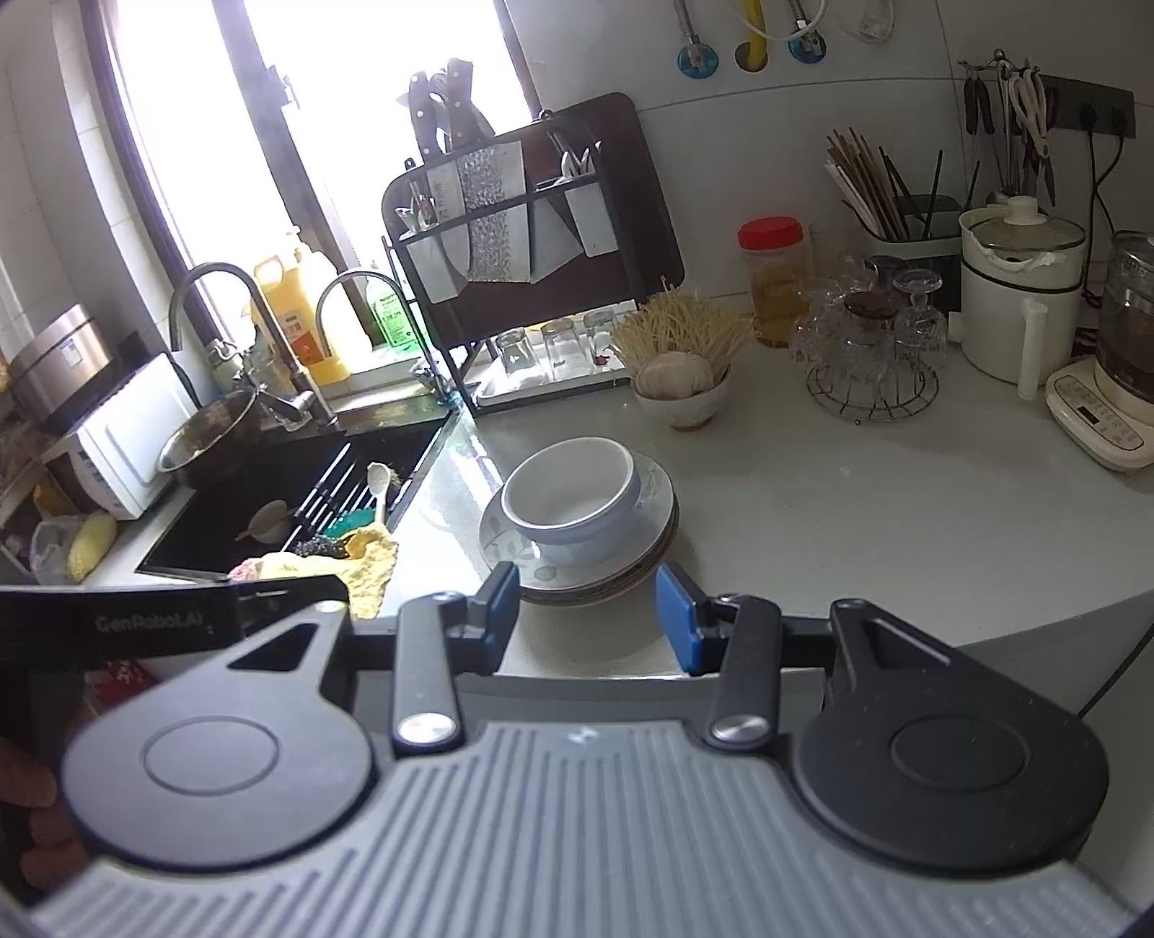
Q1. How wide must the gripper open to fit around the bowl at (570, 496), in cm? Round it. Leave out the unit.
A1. 12

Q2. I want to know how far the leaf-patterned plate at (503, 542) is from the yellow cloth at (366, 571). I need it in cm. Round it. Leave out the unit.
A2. 20

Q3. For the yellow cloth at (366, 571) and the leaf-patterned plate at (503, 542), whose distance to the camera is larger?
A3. yellow cloth

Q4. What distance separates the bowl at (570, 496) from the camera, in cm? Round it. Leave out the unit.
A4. 51

